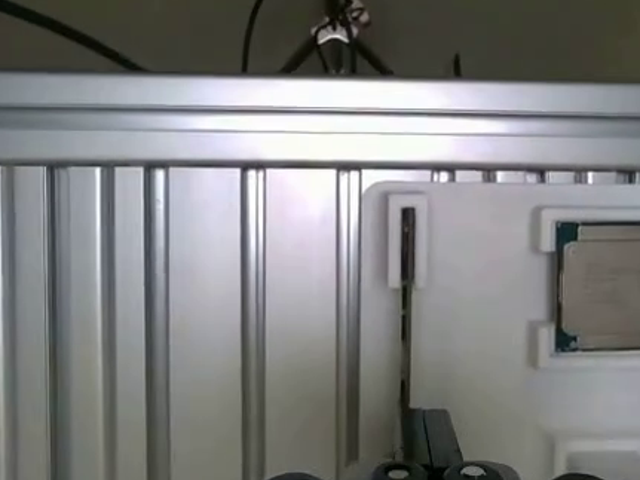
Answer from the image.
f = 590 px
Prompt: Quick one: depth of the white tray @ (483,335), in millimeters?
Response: It's 235 mm away.

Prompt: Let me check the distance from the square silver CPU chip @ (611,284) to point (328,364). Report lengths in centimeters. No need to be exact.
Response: Around 12 cm, point to point.

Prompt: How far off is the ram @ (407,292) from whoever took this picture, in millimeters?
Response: I'd estimate 226 mm.

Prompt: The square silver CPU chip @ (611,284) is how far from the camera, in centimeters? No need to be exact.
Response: About 22 cm from the camera.

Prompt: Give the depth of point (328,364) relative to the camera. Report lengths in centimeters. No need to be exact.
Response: 24 cm.

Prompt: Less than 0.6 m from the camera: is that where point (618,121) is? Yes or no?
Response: Yes.

